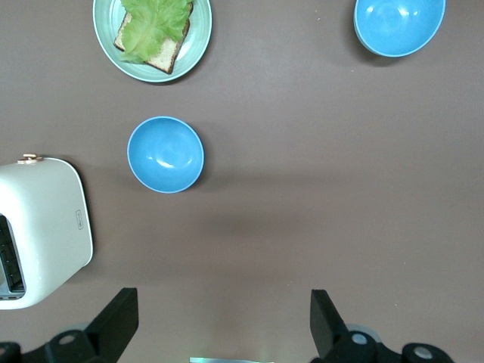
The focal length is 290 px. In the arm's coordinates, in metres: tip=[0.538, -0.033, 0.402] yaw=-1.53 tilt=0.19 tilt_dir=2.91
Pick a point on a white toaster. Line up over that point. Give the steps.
White toaster: at (41, 227)
Where the gripper would land: (249, 160)
Gap right in the picture ≈ -0.320 m
Gap up in the picture ≈ -0.074 m
Picture right, in the arm's axes = (cos(yaw), sin(yaw)) = (cos(-1.53), sin(-1.53)) = (0.041, -0.999)
Picture up, in the arm's axes = (-sin(yaw), cos(yaw)) = (0.999, 0.041)
Move = gap right · picture right + gap up · picture up = -0.320 · (0.041, -0.999) + (-0.074) · (0.999, 0.041) = (-0.087, 0.317) m
Target = tip + move = (0.538, -0.033) + (-0.087, 0.317) = (0.451, 0.284) m
Length of the move = √((-0.087)² + 0.317²) = 0.329 m
Lined up to begin with (within 0.02 m)? 0.329 ≥ 0.02, so no
